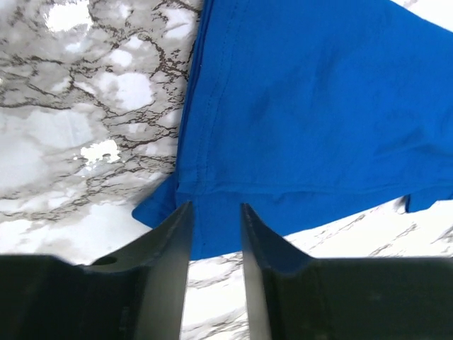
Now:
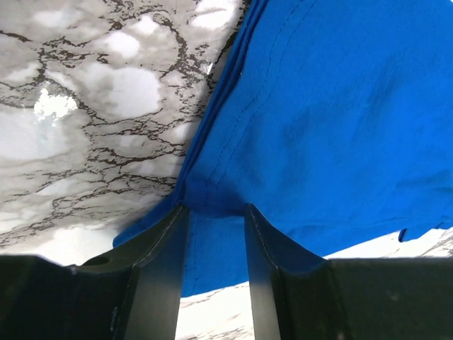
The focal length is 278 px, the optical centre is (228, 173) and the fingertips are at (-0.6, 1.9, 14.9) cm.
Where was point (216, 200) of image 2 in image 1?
[207, 176]
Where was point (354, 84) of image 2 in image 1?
[301, 63]
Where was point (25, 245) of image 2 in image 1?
[71, 219]
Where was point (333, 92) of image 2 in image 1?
[284, 71]
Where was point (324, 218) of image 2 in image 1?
[310, 182]
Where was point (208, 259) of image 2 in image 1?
[212, 225]
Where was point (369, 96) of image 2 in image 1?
[316, 71]
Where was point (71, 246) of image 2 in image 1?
[103, 221]
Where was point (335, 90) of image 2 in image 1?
[285, 69]
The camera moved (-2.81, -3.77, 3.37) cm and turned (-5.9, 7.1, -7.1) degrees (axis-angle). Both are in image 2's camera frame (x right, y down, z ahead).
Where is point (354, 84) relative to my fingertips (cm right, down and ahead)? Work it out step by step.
Same point in image 1: (301, 63)
Lens distortion: small
With the camera's turn undone = (301, 63) rotated by (5.9, -7.1, 7.1) degrees = (283, 40)
Disparity in x = 283 - 354 = -71 px
Pixels from centre = 283 - 228 = 55 px
Depth = (focal length * move right - pixels from centre * move ahead) / disparity = (278 * (-2.81) - 55 * 3.37) / (-71) = (-781.18 - 185.35) / (-71) = -966.53 / (-71) = 13.6 cm
Right of the camera = (x - centre x) * depth / focal length = (354 - 228) * 13.6 / 278 = 6.2 cm
Down from the camera = (y - centre y) * depth / focal length = (84 - 173) * 13.6 / 278 = -4.4 cm
From the fingertips = (right, down, depth) - fingertips = (6.2, -4.4, 13.6) - (-0.6, 1.9, 14.9) = (6.8, -6.3, -1.3) cm
Between the fingers? no
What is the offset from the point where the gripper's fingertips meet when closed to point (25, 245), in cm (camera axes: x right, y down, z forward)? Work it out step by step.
Same point in image 1: (71, 219)
Lens distortion: small
With the camera's turn undone = (71, 219) rotated by (5.9, -7.1, 7.1) degrees = (20, 169)
Disparity in y = 169 - 245 = -76 px
Pixels from centre = 169 - 173 = -4 px
Depth = (focal length * move down - pixels from centre * move ahead) / disparity = (278 * (-3.77) - (-4) * 3.37) / (-76) = (-1048.06 - (-13.48)) / (-76) = -1034.58 / (-76) = 13.6 cm
Right of the camera = (x - centre x) * depth / focal length = (25 - 228) * 13.6 / 278 = -9.9 cm
Down from the camera = (y - centre y) * depth / focal length = (245 - 173) * 13.6 / 278 = 3.5 cm
From the fingertips = (right, down, depth) - fingertips = (-9.9, 3.5, 13.6) - (-0.6, 1.9, 14.9) = (-9.3, 1.6, -1.3) cm
Between the fingers? no
